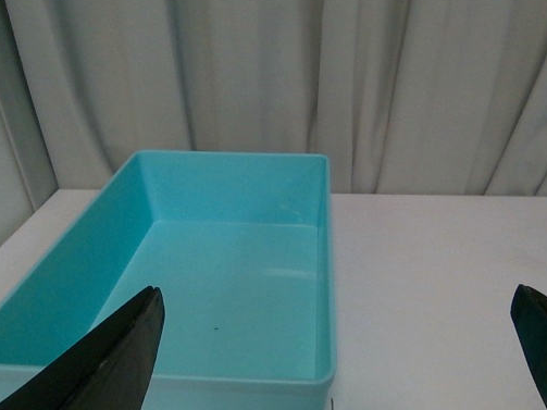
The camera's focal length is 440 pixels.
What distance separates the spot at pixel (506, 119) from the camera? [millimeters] 556 millimeters
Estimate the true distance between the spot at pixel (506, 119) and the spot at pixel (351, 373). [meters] 0.397 meters
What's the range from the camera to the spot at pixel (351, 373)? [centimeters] 37.5 centimeters
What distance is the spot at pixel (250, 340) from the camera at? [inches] 15.8 inches
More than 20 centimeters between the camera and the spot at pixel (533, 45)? yes
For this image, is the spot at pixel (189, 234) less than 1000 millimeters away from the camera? yes
